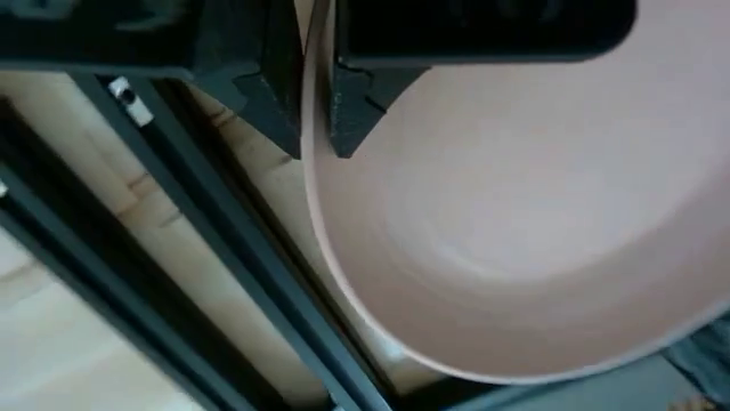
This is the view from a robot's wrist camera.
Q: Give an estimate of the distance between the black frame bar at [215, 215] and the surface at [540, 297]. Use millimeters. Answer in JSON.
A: {"answer_mm": 134}
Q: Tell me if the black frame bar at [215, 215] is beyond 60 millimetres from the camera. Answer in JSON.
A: {"answer": true}
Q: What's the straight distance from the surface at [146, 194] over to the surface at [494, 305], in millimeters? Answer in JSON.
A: {"answer_mm": 142}
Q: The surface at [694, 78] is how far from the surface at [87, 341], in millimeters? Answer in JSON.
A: {"answer_mm": 258}
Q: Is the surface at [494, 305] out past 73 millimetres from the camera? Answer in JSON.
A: {"answer": true}
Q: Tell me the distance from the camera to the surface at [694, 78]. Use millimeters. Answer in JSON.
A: {"answer_mm": 127}
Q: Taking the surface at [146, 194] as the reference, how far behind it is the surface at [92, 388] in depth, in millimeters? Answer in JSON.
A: {"answer_mm": 35}
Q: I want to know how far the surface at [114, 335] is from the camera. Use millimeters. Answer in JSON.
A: {"answer_mm": 158}
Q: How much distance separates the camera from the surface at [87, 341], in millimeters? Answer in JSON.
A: {"answer_mm": 160}
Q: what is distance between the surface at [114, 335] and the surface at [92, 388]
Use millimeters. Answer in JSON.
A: {"answer_mm": 38}
